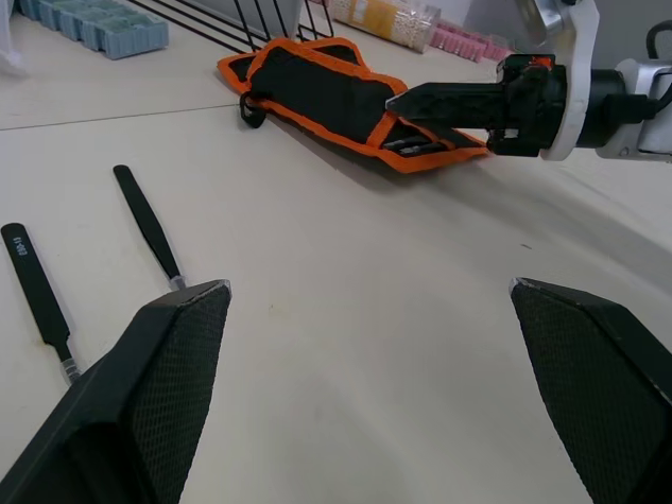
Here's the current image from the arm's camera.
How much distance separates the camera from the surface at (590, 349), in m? 0.071 m
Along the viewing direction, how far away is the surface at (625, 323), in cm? 6.9 cm
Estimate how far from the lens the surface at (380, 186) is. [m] 0.283 m
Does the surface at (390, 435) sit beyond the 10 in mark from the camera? no
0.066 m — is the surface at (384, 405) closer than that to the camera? no
